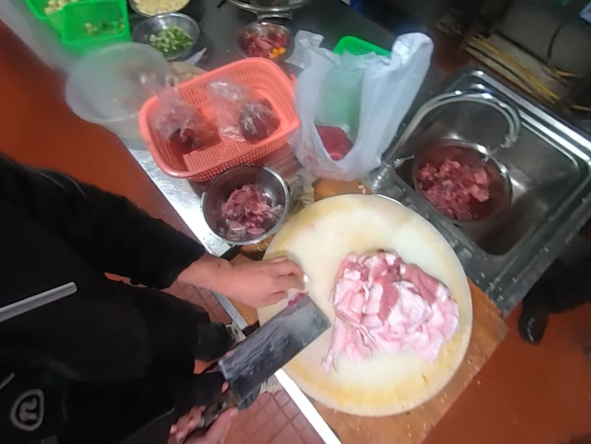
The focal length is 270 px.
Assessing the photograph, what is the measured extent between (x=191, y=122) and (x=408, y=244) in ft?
1.86

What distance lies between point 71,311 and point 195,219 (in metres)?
0.37

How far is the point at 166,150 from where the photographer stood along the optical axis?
2.094ft

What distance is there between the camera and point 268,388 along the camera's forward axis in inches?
47.03

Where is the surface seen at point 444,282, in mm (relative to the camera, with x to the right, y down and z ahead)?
(300, 123, 541)

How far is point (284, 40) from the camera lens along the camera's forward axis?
0.78 metres

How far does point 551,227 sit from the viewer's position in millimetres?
654

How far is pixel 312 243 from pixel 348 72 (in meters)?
0.34

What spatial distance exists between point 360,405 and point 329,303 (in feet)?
0.59

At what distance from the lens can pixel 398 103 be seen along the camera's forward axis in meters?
0.47

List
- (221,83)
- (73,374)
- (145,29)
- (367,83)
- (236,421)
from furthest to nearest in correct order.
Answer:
(236,421)
(145,29)
(221,83)
(367,83)
(73,374)

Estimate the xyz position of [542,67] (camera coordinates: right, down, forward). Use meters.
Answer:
(1.783, -1.115, 1.932)

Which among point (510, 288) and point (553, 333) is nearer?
point (510, 288)

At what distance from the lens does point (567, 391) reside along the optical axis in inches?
49.56

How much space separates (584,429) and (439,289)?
145.6 centimetres

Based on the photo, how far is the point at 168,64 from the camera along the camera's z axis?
0.72 m

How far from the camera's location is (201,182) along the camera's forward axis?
0.64 meters

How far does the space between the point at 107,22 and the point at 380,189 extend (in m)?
1.01

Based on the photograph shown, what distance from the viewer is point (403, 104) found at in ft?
1.53

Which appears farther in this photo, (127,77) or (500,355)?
(500,355)

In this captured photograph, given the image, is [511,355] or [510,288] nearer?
[510,288]

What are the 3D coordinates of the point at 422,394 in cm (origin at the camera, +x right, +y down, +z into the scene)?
(22.7, 30.8, 48.0)

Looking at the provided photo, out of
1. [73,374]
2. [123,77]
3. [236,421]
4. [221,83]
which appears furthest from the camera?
[236,421]
